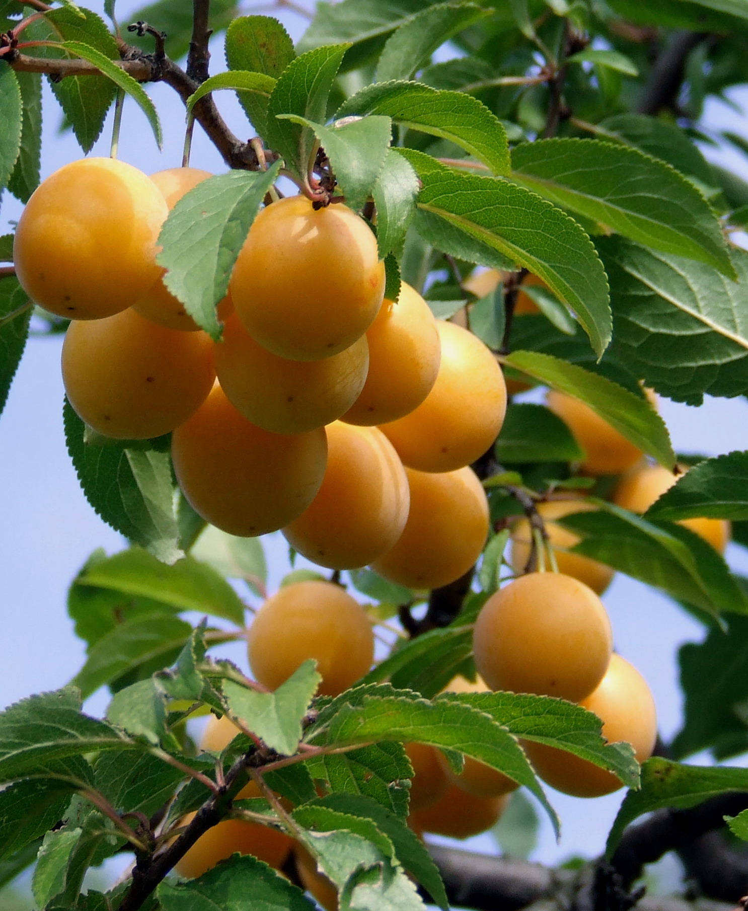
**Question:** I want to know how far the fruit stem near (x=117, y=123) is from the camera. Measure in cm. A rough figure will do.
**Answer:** about 34 centimetres

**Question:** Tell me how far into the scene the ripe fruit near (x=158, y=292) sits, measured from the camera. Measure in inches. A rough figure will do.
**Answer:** about 12 inches

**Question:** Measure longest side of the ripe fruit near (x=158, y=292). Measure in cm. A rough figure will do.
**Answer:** about 3 centimetres

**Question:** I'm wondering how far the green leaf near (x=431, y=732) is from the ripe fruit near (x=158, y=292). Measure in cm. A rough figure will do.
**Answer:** about 10 centimetres

